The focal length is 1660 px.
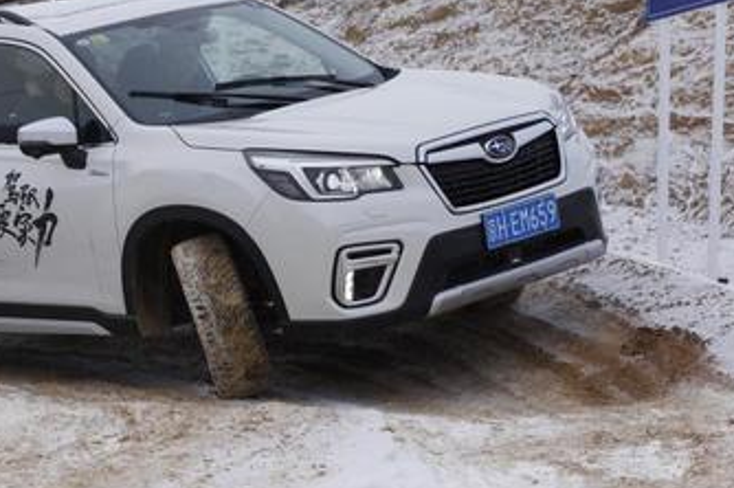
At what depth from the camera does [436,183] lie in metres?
6.68

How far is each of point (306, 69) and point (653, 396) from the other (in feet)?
7.51

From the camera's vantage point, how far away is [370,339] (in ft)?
27.2

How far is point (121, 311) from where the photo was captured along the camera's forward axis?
287 inches

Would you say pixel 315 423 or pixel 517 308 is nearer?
pixel 315 423

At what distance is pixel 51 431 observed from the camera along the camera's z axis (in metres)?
6.32

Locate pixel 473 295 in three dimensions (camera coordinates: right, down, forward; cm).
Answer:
(43, 21, 685)

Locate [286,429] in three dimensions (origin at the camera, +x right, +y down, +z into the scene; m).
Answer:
(-0.30, 0.69, 6.15)

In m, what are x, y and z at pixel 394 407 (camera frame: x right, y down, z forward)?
(0.11, 0.67, 6.84)

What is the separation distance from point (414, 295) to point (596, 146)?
6.81 m

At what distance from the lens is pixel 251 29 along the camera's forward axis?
8.20m

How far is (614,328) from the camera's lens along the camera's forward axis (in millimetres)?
8049

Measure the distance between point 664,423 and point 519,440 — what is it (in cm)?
59

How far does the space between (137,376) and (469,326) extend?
1.65 meters

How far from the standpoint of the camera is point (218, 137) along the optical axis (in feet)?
22.7

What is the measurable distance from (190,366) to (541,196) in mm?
2062

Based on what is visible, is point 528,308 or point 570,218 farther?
point 528,308

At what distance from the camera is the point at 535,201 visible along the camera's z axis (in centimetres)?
704

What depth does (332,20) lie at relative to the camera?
18483mm

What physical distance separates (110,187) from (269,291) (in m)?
0.92

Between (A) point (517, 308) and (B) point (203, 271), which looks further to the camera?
(A) point (517, 308)
